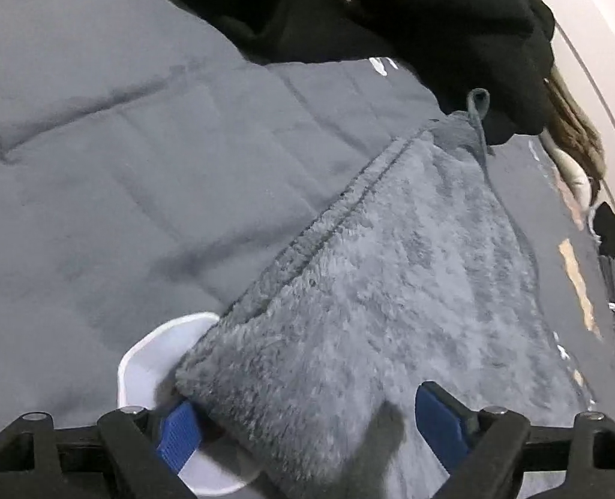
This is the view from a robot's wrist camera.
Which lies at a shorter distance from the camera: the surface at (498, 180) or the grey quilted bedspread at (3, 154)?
It's the grey quilted bedspread at (3, 154).
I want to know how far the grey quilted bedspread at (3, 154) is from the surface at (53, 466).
11.0 cm or so.
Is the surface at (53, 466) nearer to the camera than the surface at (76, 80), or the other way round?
I'd say the surface at (53, 466).
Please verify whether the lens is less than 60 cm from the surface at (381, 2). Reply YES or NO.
YES.
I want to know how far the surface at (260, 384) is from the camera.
Maybe 13.7 cm.
